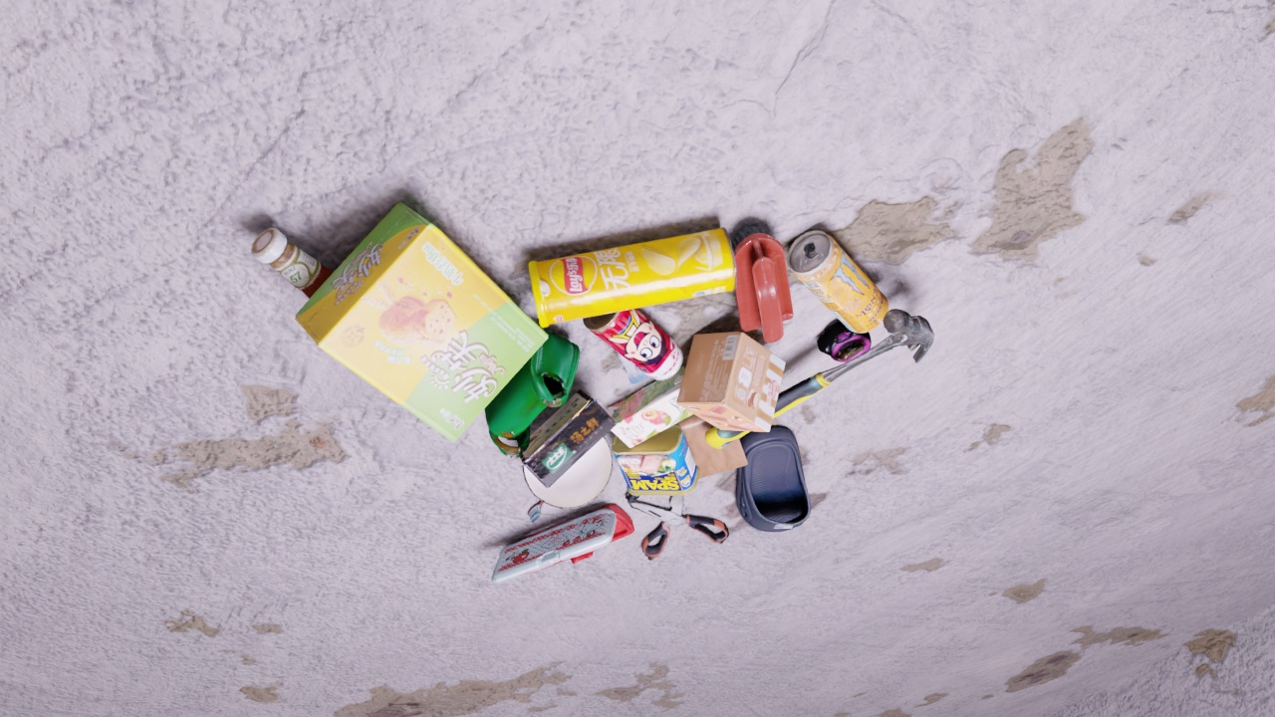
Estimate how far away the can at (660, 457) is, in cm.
122.7
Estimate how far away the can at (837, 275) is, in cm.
104.2
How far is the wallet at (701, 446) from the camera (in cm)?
126.3
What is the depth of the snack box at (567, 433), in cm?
109.6
